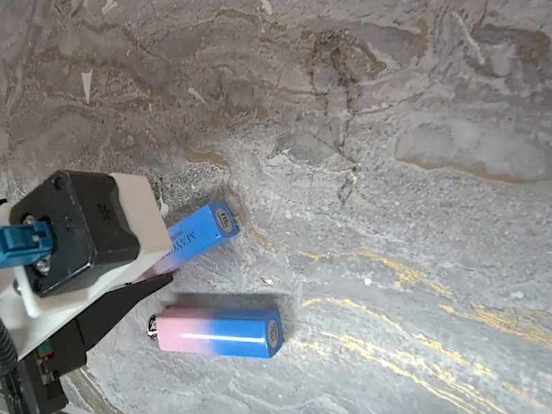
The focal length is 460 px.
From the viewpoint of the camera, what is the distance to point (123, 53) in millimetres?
272

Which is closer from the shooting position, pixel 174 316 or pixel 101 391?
pixel 174 316

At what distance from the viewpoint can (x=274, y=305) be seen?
0.836 feet

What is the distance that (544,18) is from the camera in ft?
0.655

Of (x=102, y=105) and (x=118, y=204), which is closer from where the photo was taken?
(x=118, y=204)

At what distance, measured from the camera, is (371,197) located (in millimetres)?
230

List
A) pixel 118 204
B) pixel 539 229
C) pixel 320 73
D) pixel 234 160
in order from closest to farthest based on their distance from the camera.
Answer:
1. pixel 118 204
2. pixel 539 229
3. pixel 320 73
4. pixel 234 160

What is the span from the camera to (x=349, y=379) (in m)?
0.244

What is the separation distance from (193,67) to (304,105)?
0.220 feet

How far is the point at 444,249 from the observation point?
0.221 m

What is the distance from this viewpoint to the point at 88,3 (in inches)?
10.94

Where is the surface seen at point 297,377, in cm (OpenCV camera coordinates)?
(0.9, 8.6, 25.5)

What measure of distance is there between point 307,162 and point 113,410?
218 mm

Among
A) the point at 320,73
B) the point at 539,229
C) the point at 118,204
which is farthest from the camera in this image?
the point at 320,73

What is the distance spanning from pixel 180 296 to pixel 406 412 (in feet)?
0.431

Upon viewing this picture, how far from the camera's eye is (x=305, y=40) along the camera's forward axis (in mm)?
231

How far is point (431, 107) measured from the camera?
21.6 centimetres

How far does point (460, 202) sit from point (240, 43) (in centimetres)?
12.5

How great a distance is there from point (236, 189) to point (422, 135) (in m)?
0.092

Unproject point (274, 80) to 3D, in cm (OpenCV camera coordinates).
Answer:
(-0.3, -5.9, 23.9)

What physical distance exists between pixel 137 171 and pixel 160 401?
0.469 ft

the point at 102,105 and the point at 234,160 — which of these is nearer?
the point at 234,160

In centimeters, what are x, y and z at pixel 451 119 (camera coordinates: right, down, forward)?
(6.8, -3.3, 21.4)
